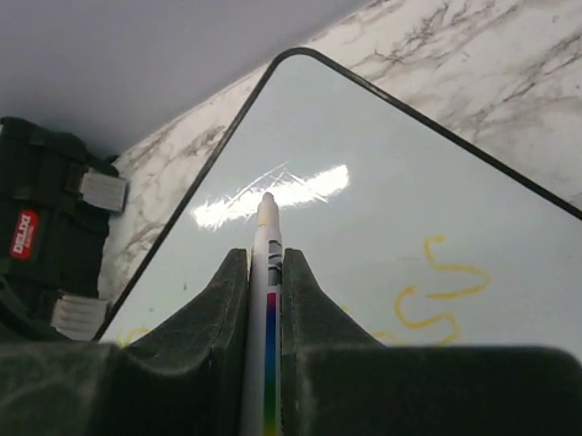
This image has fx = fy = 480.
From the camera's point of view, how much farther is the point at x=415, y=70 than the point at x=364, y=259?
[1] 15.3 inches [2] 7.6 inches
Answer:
[2] 7.6 inches
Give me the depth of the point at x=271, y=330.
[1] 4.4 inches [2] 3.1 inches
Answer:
[1] 4.4 inches
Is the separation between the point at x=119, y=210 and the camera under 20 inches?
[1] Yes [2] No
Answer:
[2] No
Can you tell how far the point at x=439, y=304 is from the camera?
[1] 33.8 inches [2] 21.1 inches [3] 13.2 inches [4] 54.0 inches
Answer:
[3] 13.2 inches
